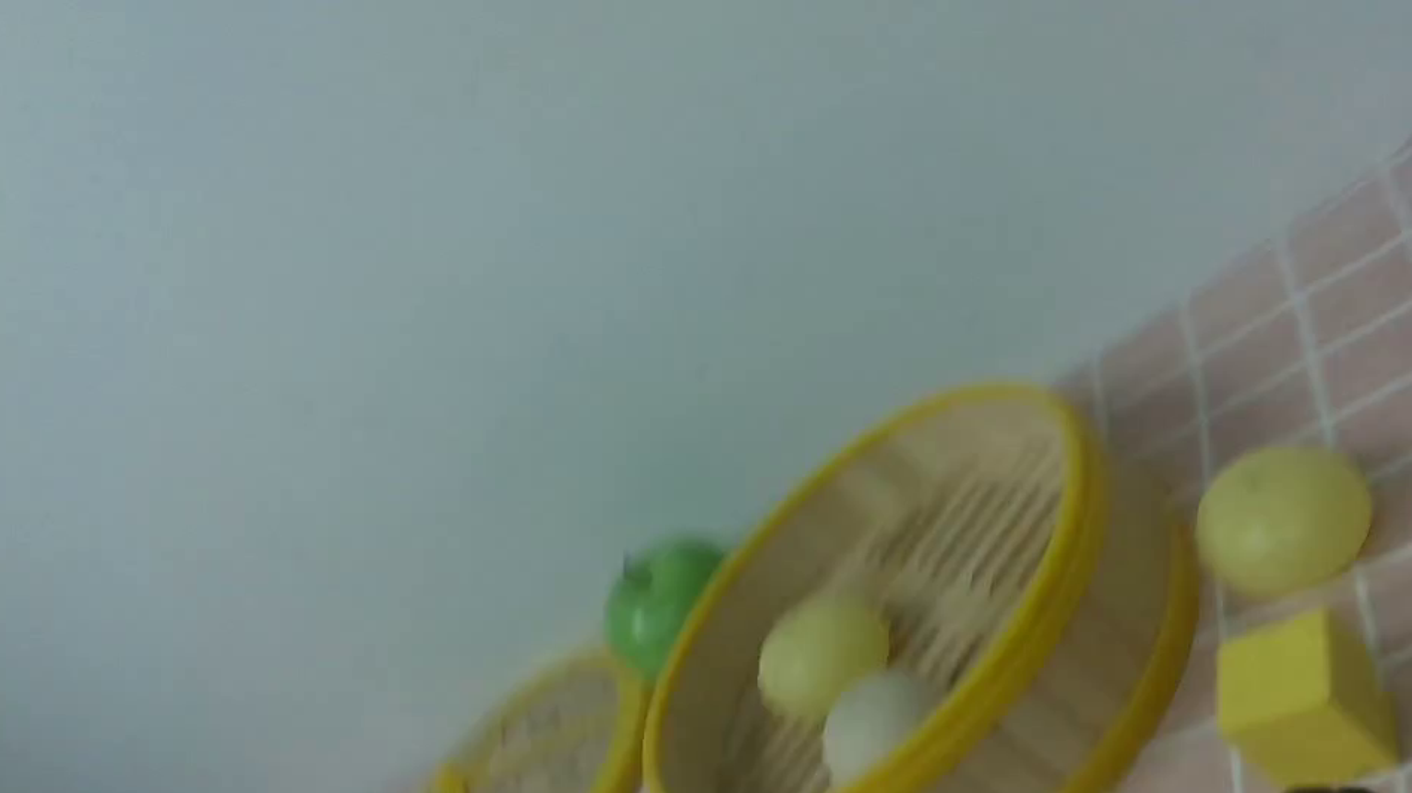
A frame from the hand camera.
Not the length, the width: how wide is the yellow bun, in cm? 5.4
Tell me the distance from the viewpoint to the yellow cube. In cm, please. 35.4
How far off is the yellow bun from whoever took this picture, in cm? 41.5
